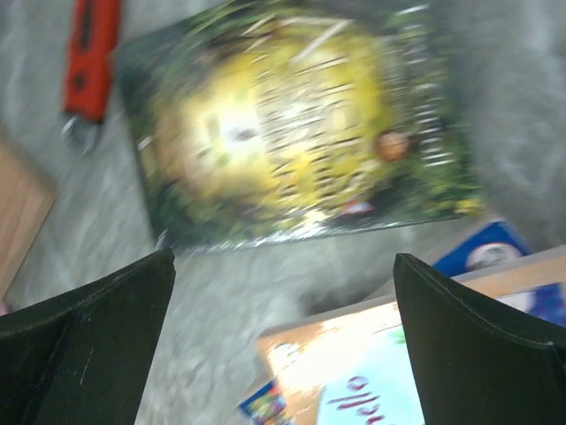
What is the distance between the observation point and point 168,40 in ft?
0.83

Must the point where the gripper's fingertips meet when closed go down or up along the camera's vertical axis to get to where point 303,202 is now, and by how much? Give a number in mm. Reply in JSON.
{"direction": "up", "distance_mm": 24}

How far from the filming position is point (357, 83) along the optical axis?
0.21m

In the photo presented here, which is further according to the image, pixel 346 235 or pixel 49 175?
pixel 49 175

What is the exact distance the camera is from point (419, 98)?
19.9 cm

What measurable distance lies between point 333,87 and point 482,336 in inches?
6.64

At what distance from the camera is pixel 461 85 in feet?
0.67

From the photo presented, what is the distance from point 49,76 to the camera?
1.029ft

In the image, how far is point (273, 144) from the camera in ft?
0.77

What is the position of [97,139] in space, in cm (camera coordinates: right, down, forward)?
(-14.4, -5.7, 30.2)

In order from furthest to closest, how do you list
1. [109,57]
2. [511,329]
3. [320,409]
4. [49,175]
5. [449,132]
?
[49,175] → [109,57] → [320,409] → [449,132] → [511,329]

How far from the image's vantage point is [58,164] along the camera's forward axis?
0.32 metres

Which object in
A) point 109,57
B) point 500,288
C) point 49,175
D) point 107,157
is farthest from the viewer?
point 49,175

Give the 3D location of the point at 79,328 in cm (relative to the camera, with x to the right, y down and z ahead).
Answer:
(-4.6, 2.6, 8.7)

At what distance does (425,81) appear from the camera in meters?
0.20

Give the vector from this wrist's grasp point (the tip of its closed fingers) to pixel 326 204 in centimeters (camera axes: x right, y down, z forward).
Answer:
(2.6, -2.2, 7.8)

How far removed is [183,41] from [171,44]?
0.033 ft

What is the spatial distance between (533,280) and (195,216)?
7.87 inches

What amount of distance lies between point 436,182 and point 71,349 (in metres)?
0.18

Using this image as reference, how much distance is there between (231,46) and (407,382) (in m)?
0.22

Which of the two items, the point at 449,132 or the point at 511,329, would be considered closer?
the point at 511,329

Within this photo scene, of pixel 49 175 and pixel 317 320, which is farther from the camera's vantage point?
pixel 49 175

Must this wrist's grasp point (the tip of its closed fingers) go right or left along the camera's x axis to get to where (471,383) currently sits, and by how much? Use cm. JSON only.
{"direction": "right", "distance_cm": 4.1}

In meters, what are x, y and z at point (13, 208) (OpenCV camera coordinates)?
(-0.231, -0.003, 0.335)

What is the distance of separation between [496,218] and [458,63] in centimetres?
8.7

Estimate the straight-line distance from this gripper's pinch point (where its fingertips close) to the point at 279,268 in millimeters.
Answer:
113

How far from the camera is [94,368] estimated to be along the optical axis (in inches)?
3.70
